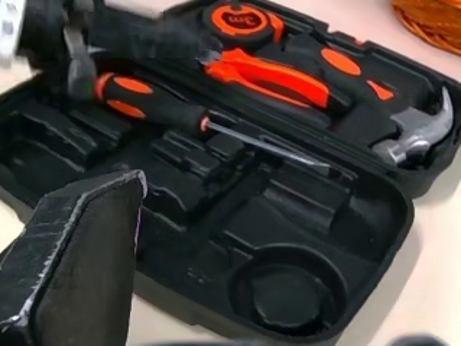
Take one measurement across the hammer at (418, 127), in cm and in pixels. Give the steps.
Real size: about 3.4 cm
Edge pixels: (400, 112), (437, 144)
Size in the image = sqrt((437 - 400)^2 + (144 - 112)^2) = 49 px
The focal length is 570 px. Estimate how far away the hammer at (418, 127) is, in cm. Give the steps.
Depth = focal length * real size / size in the image = 570 * 3.4 / 49 = 39.6 cm
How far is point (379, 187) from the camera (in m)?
0.338
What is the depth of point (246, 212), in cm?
31.2
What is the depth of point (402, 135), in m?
0.383
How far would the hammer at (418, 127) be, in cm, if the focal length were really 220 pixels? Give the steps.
Depth = focal length * real size / size in the image = 220 * 3.4 / 49 = 15.3 cm
